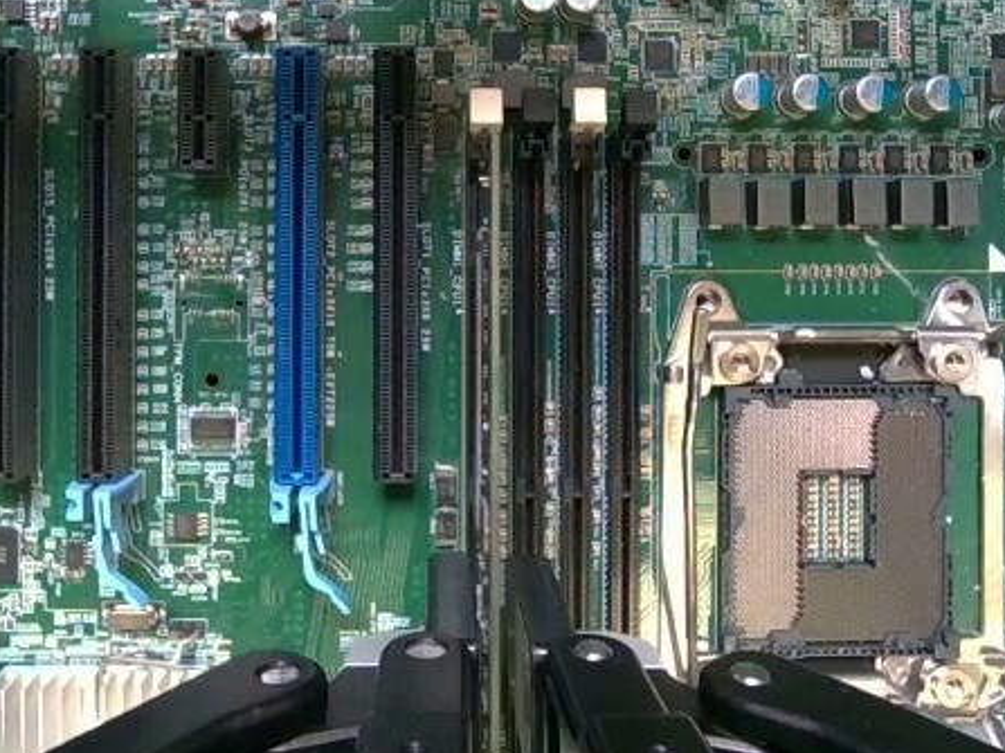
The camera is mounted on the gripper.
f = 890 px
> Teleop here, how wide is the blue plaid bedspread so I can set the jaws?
I don't see any blue plaid bedspread in this image.
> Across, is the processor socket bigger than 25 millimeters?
yes
